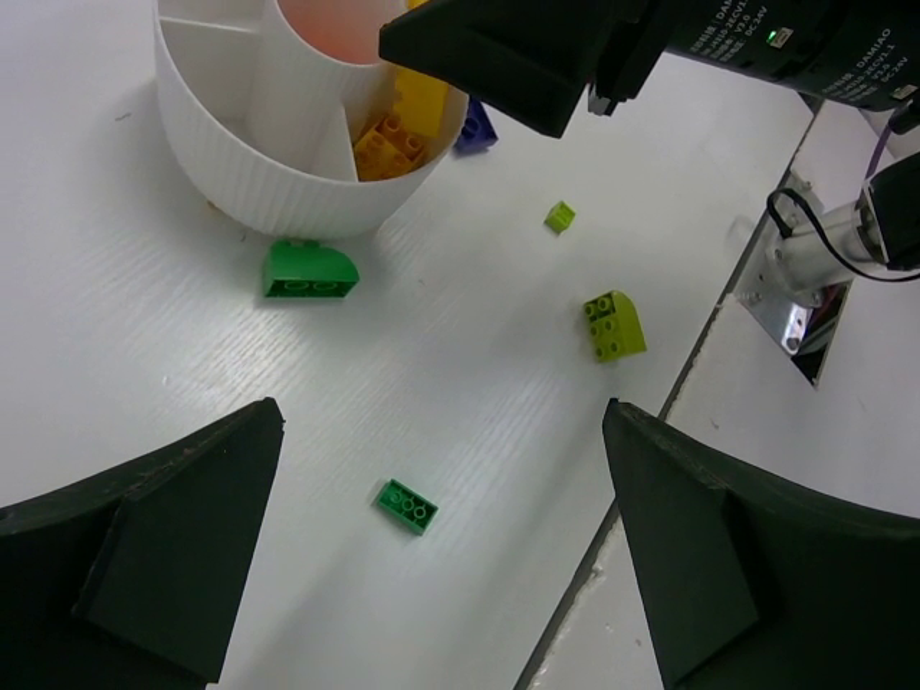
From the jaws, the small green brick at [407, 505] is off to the left as seen in the photo.
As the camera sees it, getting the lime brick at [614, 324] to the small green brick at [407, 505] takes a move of 0.138 metres to the left, 0.106 metres down and 0.079 metres back.
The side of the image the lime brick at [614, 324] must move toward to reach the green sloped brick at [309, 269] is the left.
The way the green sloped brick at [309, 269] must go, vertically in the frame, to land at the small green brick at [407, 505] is down.
